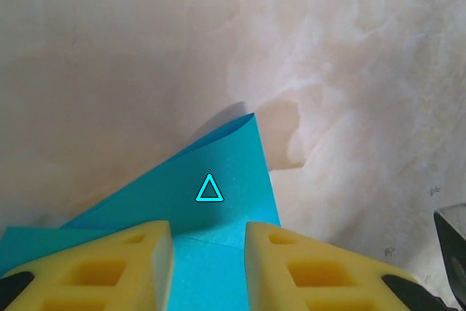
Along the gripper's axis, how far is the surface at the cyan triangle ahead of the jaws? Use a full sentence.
In the pointing direction, the distance still to close between the jaws and the surface at the cyan triangle is 0.008 metres.

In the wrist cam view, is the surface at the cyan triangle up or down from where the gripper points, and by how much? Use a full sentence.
For the arm to point straight at the surface at the cyan triangle, its up/down shift in the gripper's own frame is 0.010 metres up.

